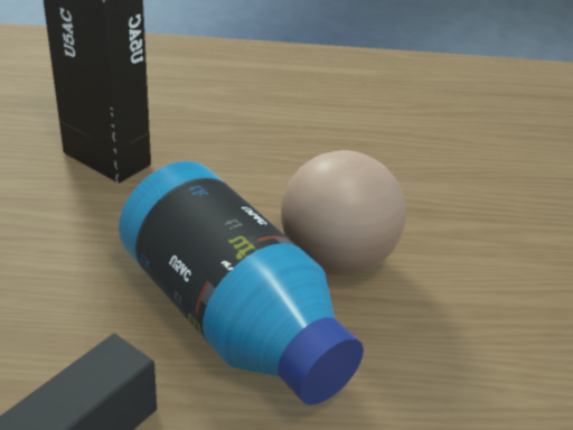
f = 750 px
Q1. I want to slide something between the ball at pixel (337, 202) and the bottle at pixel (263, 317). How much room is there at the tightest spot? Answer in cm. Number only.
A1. 1

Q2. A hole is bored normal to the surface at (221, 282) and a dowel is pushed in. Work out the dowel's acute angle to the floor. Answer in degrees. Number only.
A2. 45

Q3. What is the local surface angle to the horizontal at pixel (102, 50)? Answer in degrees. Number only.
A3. 90

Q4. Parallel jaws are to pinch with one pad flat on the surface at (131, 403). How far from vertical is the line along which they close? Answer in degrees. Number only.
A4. 90

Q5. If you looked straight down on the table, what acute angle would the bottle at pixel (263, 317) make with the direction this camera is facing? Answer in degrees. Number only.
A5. 41

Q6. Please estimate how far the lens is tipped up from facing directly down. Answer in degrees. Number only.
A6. 53

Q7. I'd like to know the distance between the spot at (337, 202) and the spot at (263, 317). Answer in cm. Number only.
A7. 7

